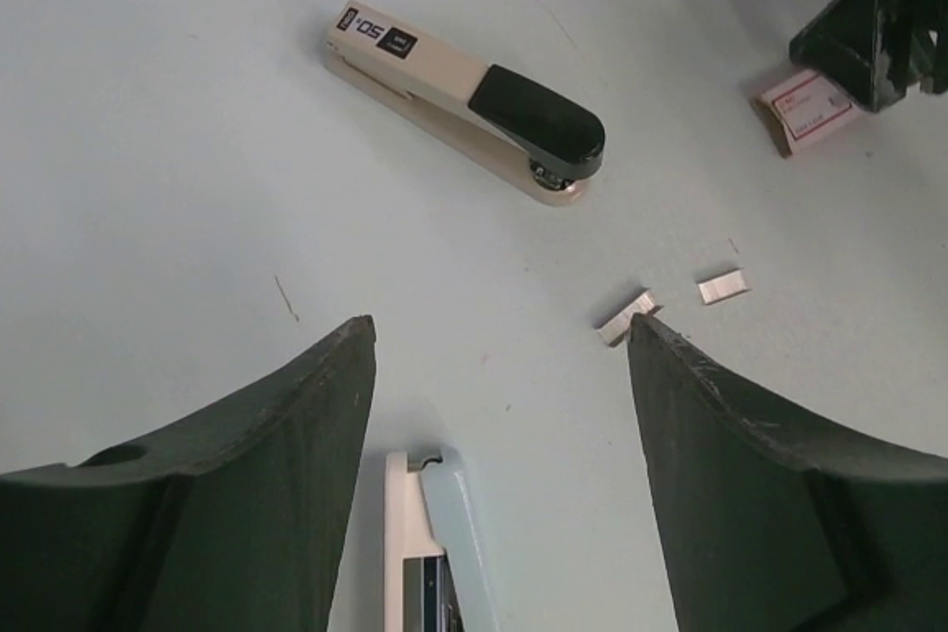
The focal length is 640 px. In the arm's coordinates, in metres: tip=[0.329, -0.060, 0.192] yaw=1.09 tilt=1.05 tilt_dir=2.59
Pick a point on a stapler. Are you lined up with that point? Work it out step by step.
Stapler: pixel (529, 135)
Where the gripper would land if it went straight down: (463, 335)
Offset right in the picture ≈ 0.025 m
Offset up in the picture ≈ 0.085 m
Picture right, in the arm's axes = (cos(yaw), sin(yaw)) = (cos(1.09), sin(1.09)) = (0.462, 0.887)
Picture up, in the arm's axes = (-sin(yaw), cos(yaw)) = (-0.887, 0.462)
Move = offset right × picture right + offset up × picture up = 0.025 × (0.462, 0.887) + 0.085 × (-0.887, 0.462) = (-0.064, 0.061) m
Target = tip + move = (0.329, -0.060) + (-0.064, 0.061) = (0.265, 0.001) m
Length of the move = √((-0.064)² + 0.061²) = 0.088 m
Lined up (within 0.02 m)? 0.088 ≥ 0.02, so no
